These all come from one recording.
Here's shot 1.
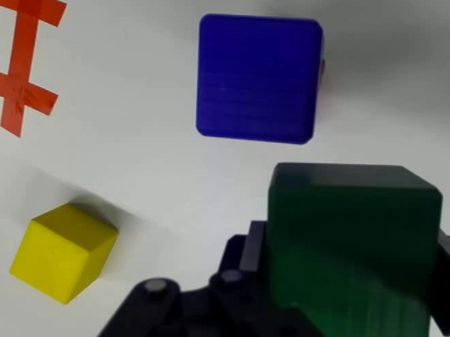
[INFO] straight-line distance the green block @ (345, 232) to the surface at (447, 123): 22.0 cm
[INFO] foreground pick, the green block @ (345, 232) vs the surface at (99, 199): The green block @ (345, 232)
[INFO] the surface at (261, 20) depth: 18.6 cm
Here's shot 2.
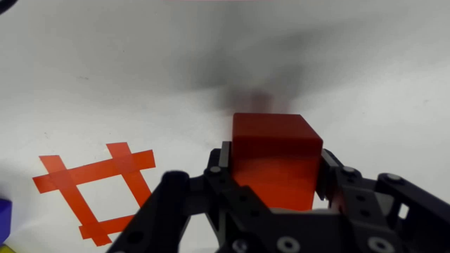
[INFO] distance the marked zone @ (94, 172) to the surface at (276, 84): 18.1 cm
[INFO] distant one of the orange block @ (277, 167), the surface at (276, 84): The surface at (276, 84)
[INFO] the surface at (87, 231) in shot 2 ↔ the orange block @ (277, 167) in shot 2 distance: 22.4 cm
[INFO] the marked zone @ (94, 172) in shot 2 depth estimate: 22.3 cm
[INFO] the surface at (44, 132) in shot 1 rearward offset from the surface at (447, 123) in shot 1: 6.3 cm
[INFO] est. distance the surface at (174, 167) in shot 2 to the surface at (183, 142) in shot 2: 2.7 cm
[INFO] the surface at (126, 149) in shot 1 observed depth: 36.9 cm
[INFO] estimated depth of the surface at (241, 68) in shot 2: 18.6 cm
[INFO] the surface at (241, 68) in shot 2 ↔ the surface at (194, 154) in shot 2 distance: 8.6 cm
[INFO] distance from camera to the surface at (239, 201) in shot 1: 35.8 cm
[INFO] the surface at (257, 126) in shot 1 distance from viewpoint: 19.4 cm
